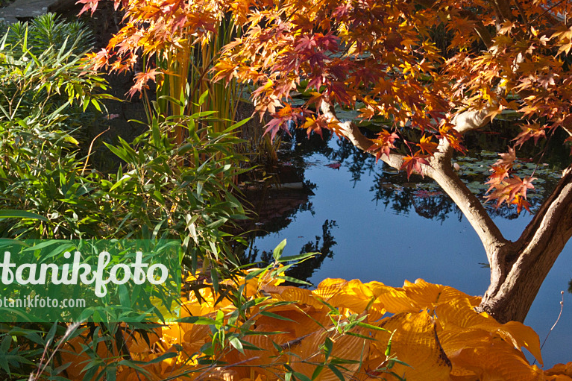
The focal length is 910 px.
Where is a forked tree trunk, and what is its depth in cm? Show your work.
Pixel: (502, 252)
Edges: (324, 103), (557, 254)
Apparent span = √((557 − 324)² + (254 − 103)²) = 278 px
Actual span ≈ 78.8 cm
Distance from the camera = focal length × actual span / apparent span = 910 × 78.8 / 278 = 257.9 cm
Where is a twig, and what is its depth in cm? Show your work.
Pixel: (554, 323)
Edges: (534, 364), (563, 291)
Apparent span = √((563 − 534)² + (364 − 291)²) = 79 px
Actual span ≈ 23.4 cm
Distance from the camera = focal length × actual span / apparent span = 910 × 23.4 / 79 = 269.5 cm
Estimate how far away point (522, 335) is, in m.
2.241
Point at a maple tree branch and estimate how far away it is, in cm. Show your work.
Pixel: (435, 174)
Edges: (321, 101), (508, 241)
Apparent span = √((508 − 321)² + (241 − 101)²) = 234 px
Actual span ≈ 67.5 cm
Distance from the camera = focal length × actual span / apparent span = 910 × 67.5 / 234 = 262.5 cm
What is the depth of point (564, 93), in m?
2.218
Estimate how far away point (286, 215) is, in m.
3.822
